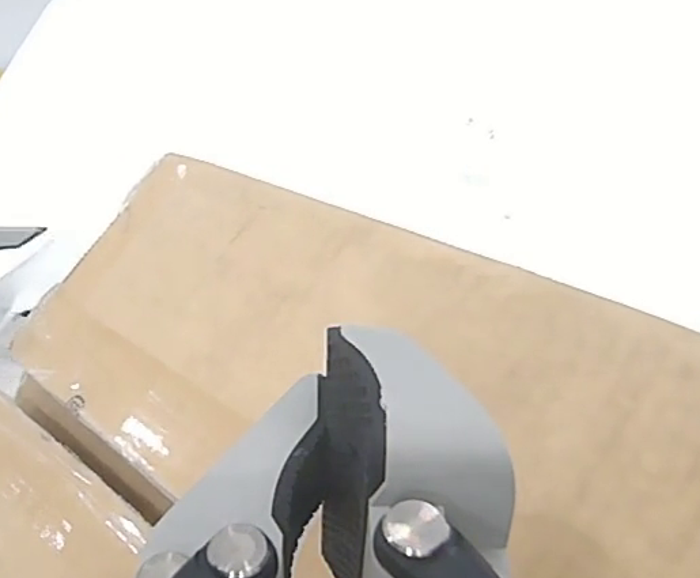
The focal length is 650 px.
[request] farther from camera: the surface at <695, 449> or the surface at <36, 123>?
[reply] Looks like the surface at <36, 123>.
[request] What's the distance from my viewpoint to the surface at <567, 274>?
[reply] Its depth is about 373 mm.
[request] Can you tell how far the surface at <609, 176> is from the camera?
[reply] Roughly 392 mm from the viewpoint.
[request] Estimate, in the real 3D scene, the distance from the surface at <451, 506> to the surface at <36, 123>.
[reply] About 748 mm, straight-line.
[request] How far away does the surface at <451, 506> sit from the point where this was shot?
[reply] The camera is 87 mm from the surface at <451, 506>.
